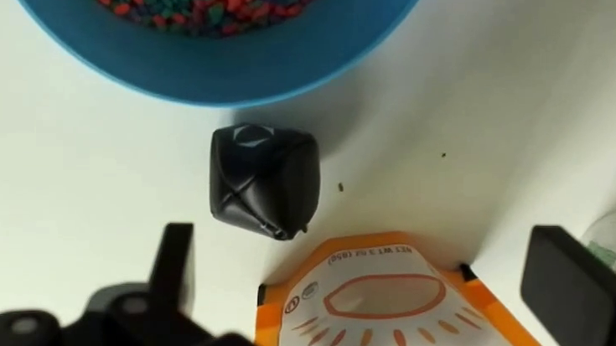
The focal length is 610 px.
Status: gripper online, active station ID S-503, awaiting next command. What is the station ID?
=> S-503
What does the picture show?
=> A gripper's view of a white surface with a blue bowl of colourful bits, a small black cube-like object and an orange-edged package.
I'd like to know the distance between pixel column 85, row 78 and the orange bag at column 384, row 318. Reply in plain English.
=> roughly 7.3 inches
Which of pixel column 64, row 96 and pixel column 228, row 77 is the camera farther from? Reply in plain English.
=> Pixel column 64, row 96 is farther.
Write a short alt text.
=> A dark cube-like object sits between a blue bowl and an orange-and-white package on a white surface.
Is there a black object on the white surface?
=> Yes, there is.
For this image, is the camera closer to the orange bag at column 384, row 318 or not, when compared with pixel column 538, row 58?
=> Yes.
